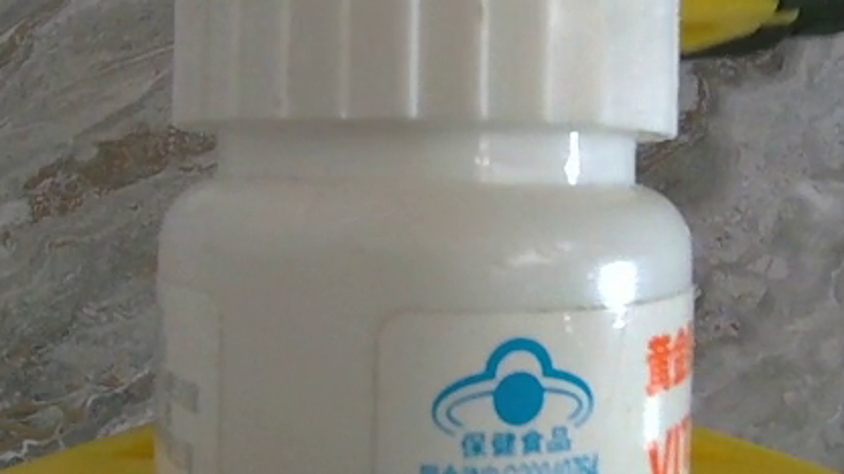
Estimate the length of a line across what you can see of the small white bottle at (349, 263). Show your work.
Actual span: about 4.0 cm
Endpoints: (161, 263), (690, 263)
Span in the image = 690 - 161 = 529 px
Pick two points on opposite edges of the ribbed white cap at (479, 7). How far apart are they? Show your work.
Actual span: about 3.7 cm
Endpoints: (177, 0), (676, 13)
Span in the image = sqrt((676 - 177)^2 + (13 - 0)^2) = 499 px
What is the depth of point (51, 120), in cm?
34.5
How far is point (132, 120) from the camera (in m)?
0.348
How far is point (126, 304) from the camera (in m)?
0.294
